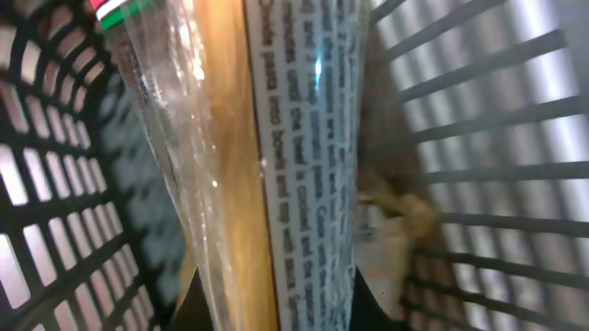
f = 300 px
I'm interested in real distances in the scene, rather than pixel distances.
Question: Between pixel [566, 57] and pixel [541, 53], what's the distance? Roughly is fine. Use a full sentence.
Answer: Measured in 3D, the distance from pixel [566, 57] to pixel [541, 53] is 1 cm.

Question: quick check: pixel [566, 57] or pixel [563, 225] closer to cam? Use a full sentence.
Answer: Comparing pixel [566, 57] with pixel [563, 225], the nearer to the camera is pixel [566, 57].

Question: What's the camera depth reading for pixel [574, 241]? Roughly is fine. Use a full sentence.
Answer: Looking through the camera, pixel [574, 241] is about 18 cm away.

